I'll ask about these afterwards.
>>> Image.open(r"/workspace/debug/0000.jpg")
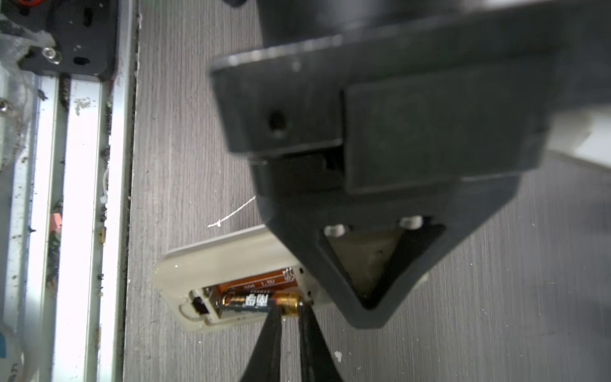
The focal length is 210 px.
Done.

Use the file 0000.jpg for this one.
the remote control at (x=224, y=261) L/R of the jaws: Left
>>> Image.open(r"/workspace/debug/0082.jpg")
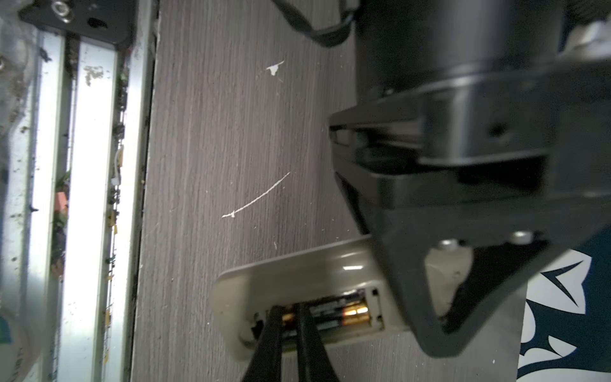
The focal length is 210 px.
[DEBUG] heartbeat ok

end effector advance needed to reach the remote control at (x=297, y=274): 0.007 m
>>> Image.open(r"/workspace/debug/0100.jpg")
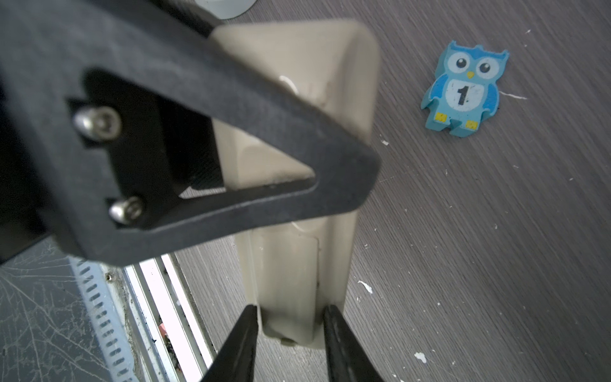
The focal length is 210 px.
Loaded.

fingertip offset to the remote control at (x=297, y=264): 0.003 m to the right; 0.032 m up; 0.004 m back
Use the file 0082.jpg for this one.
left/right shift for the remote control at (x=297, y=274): 0.004 m to the right
